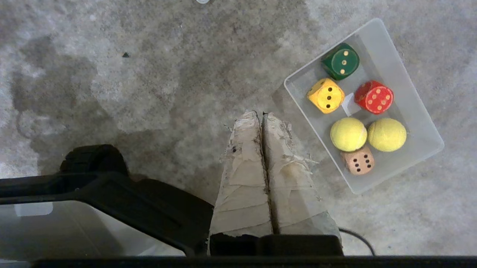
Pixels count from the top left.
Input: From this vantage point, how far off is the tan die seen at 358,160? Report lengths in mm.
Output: Roughly 458 mm from the viewpoint.
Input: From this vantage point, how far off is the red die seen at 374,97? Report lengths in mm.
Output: Roughly 423 mm from the viewpoint.
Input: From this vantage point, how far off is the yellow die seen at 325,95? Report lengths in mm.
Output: Roughly 419 mm from the viewpoint.
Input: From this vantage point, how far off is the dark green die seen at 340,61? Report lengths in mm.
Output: Roughly 402 mm from the viewpoint.
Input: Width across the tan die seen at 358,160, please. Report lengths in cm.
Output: I'd estimate 5.4 cm.
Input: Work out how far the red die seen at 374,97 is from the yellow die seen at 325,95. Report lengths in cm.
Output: Best guess: 8.9 cm.
